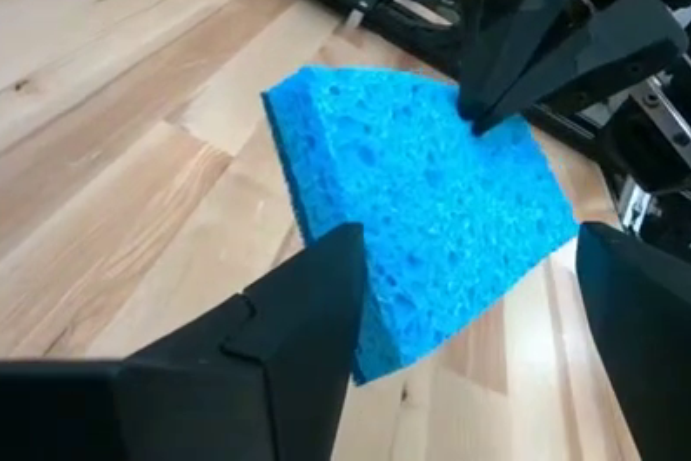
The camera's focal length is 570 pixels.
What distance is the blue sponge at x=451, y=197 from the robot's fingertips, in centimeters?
3.2 centimeters.

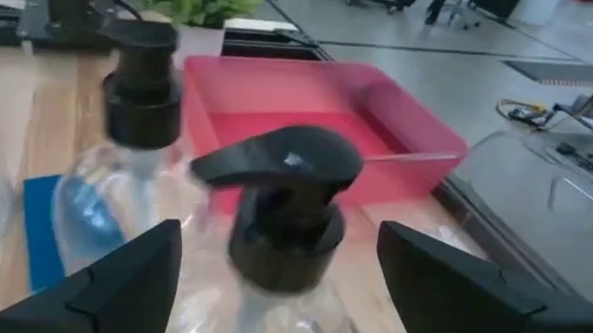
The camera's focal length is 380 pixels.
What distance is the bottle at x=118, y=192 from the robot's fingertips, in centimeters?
8.0 centimeters.

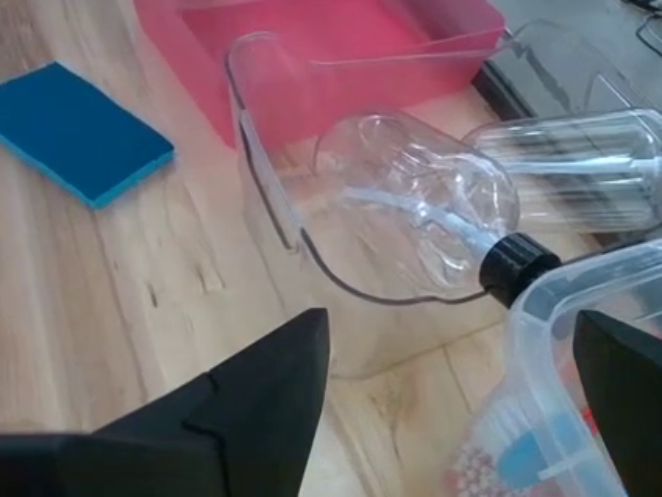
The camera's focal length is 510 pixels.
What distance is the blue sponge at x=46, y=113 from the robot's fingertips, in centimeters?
32.5 centimeters.

